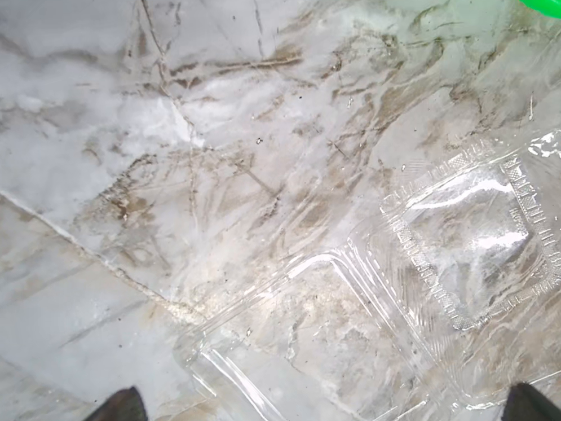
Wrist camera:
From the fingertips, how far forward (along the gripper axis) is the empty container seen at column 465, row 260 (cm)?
18.3 cm
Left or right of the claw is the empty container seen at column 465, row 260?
Right
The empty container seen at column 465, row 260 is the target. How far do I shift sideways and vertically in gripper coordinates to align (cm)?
11.0 cm right / 9.6 cm down
